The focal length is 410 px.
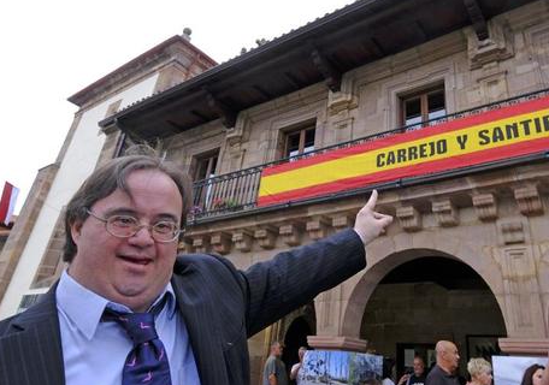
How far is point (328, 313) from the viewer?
6663 millimetres

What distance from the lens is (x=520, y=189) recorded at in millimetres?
5179

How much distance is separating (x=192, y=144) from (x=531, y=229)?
9203 mm

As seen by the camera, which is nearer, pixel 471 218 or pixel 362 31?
pixel 471 218

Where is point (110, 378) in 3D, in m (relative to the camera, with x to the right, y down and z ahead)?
(-0.40, 0.46, 1.09)

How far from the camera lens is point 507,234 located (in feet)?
17.6

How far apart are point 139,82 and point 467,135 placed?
1299 centimetres

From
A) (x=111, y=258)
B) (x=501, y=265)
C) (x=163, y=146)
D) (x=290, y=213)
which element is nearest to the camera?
(x=111, y=258)

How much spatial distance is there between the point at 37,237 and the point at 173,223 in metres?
15.2

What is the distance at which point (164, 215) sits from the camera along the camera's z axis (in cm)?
136

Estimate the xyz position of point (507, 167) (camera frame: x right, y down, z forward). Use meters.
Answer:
(3.18, -0.34, 5.26)

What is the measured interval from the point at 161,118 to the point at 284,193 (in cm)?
616

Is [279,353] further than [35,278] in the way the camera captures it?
No

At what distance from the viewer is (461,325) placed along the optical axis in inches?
343

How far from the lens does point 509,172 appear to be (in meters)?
5.24

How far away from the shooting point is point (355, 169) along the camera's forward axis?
689 centimetres

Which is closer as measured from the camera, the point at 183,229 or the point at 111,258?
the point at 111,258

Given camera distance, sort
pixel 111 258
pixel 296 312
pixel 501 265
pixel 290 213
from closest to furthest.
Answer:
1. pixel 111 258
2. pixel 501 265
3. pixel 290 213
4. pixel 296 312

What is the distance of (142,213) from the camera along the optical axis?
1.34 m

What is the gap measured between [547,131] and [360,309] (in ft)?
12.7

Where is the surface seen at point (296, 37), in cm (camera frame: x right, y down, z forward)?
(50, -343, 873)

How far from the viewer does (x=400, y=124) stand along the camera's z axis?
322 inches

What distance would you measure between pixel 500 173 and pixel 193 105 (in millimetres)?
8404
